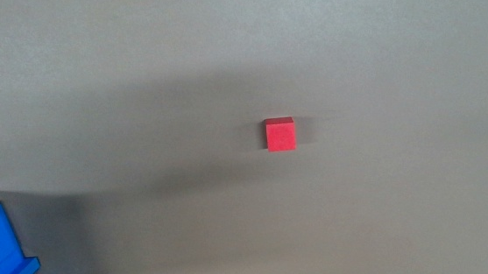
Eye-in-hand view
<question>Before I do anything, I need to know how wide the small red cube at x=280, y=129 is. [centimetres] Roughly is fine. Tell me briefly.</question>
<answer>Side to side, the width of the small red cube at x=280, y=129 is about 3 cm.</answer>
